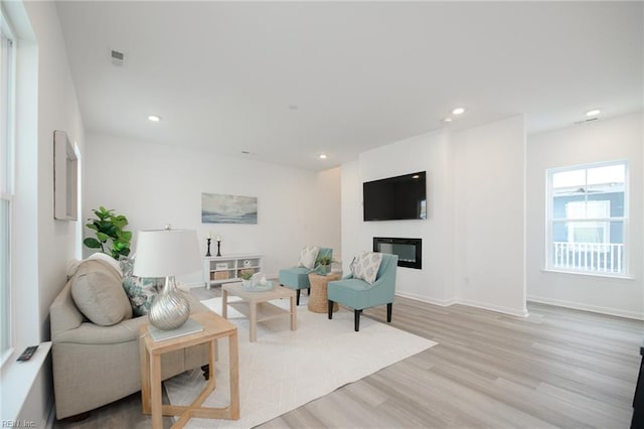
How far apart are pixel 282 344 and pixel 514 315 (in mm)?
3133

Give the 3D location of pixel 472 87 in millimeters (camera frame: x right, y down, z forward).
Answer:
(1619, -1370, 3100)

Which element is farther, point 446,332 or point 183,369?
point 446,332

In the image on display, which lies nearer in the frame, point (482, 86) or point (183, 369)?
point (183, 369)

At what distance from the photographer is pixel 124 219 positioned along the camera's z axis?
454 centimetres

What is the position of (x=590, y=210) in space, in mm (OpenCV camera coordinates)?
(3946, -52, 4238)

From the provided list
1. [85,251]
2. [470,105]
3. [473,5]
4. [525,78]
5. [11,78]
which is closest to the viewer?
[11,78]

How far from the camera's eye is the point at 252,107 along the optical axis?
3633mm

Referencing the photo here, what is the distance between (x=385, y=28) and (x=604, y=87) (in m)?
2.73

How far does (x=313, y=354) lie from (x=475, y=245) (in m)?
3.08

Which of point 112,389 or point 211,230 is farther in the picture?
point 211,230

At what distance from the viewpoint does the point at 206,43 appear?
237 cm

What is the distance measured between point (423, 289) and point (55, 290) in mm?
4379

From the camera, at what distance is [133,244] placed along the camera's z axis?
5.03 meters

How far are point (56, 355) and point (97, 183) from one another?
13.2 ft

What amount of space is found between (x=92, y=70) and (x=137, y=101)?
2.28ft

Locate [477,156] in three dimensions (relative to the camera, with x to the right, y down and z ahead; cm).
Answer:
(235, -88, 436)

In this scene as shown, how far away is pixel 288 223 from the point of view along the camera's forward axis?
7082 mm

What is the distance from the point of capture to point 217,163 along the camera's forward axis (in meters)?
5.96

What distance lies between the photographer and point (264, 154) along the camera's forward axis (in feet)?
19.6

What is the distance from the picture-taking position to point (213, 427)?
1.67 meters

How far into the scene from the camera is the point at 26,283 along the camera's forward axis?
1.54m

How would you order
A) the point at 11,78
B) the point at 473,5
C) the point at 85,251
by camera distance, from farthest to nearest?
the point at 85,251 → the point at 473,5 → the point at 11,78
